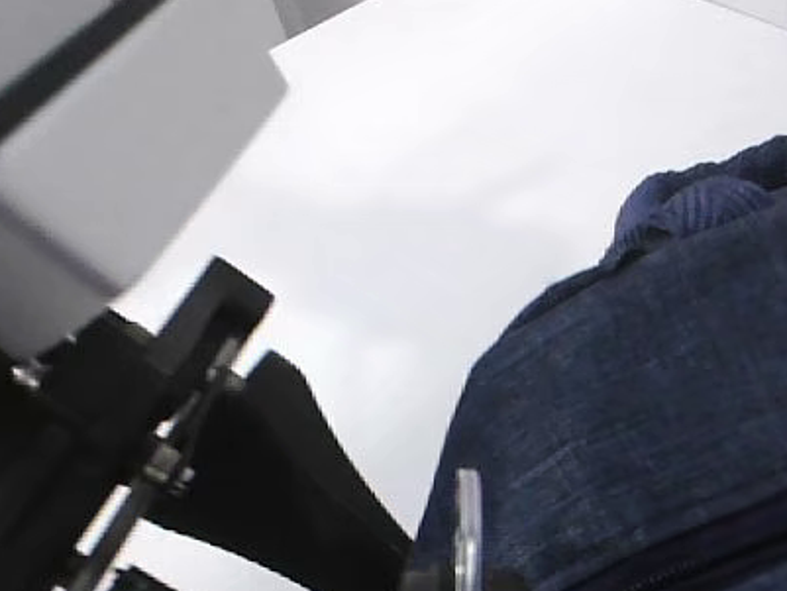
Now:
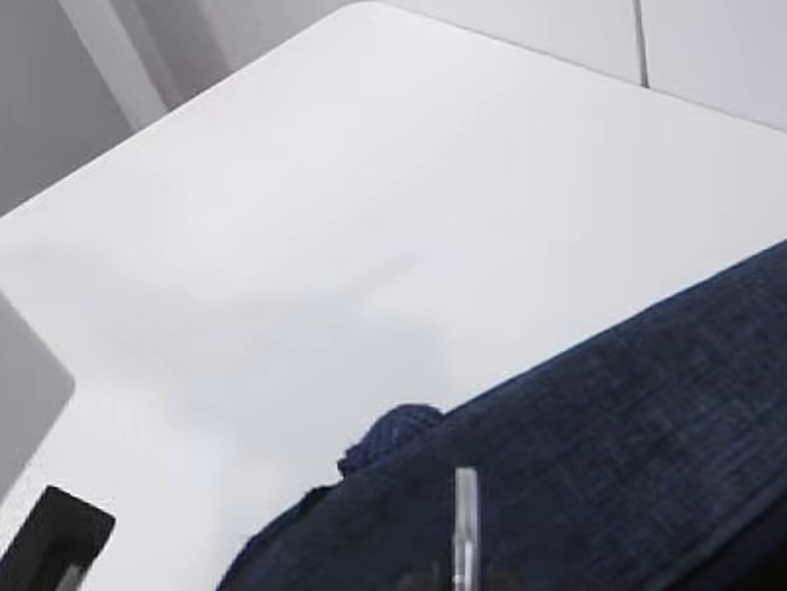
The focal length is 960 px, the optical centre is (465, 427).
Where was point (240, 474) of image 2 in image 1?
[385, 364]
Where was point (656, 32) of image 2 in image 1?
out of view
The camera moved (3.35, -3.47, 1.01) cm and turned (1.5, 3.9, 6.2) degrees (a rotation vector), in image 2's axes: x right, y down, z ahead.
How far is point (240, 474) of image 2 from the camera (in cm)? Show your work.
Match in image 1: (385, 364)
Lens distortion: small
Corrected for the turn = (385, 364) rotated by (-1.5, -3.9, -6.2) degrees = (314, 401)
Disparity in x = 314 - 240 = 74 px
Pixels from centre = 314 - 465 = -151 px
Depth = (focal length * move right - pixels from centre * move ahead) / disparity = (960 * 3.35 - (-151) * 1.01) / 74 = (3216 - (-152.51)) / 74 = 3368.51 / 74 = 45.5 cm
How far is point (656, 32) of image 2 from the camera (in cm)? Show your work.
Match in image 1: out of view, so can't triangulate
Estimated depth ≈ 57.5 cm
